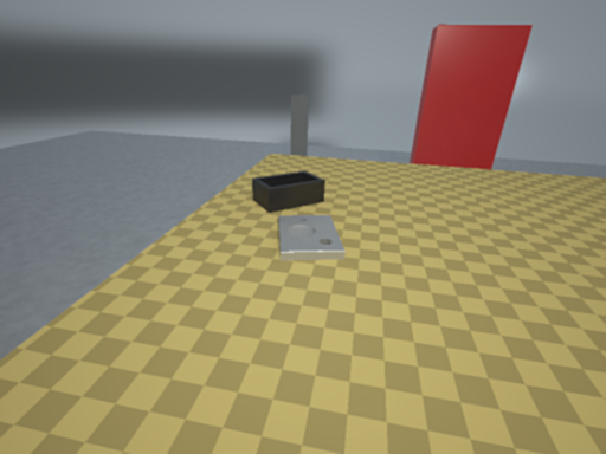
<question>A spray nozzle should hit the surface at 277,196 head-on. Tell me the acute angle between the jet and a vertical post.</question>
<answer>90 deg</answer>
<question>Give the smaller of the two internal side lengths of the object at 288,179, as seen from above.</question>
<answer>4.2 centimetres</answer>
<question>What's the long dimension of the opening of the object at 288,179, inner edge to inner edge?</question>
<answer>7.7 centimetres</answer>
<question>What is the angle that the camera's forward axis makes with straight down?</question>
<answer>64 deg</answer>
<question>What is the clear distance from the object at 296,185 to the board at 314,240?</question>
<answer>3.4 centimetres</answer>
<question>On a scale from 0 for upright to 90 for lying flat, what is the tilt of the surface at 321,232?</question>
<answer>89 deg</answer>
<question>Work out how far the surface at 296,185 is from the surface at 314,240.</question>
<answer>12.2 centimetres</answer>
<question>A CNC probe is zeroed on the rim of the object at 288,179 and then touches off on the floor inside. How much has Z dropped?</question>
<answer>2.7 centimetres</answer>
